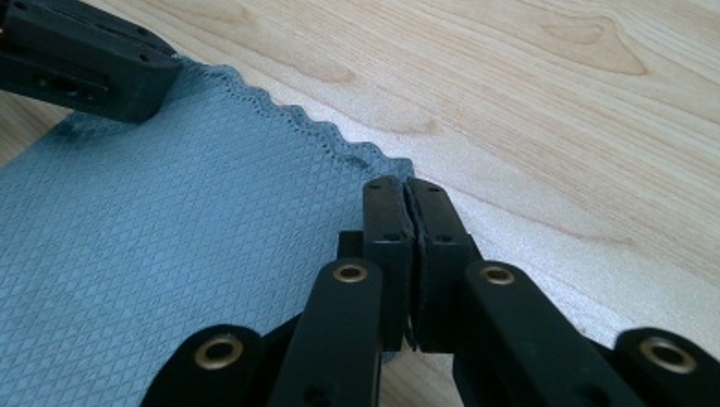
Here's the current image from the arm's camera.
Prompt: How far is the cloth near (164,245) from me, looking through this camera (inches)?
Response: 3.9 in

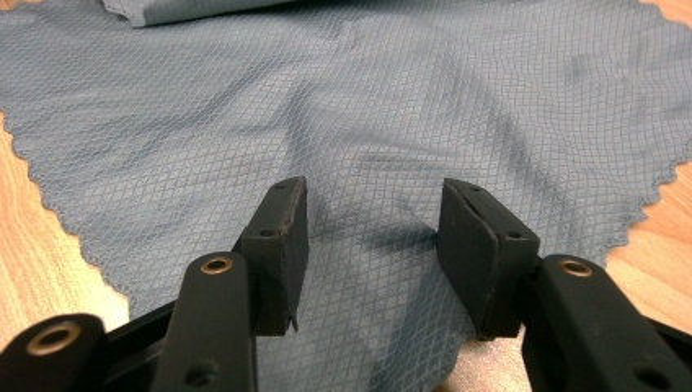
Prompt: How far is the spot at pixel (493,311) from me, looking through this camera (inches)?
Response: 2.9 in

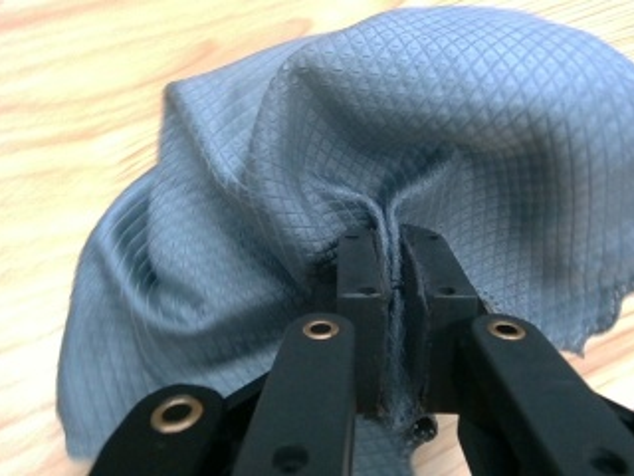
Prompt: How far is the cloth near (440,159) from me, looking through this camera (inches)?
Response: 3.8 in

